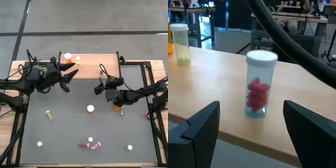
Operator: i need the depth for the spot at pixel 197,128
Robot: 6.4 centimetres
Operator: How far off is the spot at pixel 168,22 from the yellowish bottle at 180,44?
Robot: 6.1 centimetres
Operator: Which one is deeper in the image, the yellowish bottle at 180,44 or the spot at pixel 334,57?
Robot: The spot at pixel 334,57
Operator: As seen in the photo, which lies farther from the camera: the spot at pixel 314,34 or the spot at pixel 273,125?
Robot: The spot at pixel 314,34
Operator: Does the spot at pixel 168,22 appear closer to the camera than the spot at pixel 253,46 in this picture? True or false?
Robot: True
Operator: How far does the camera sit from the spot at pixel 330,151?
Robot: 6.6 centimetres
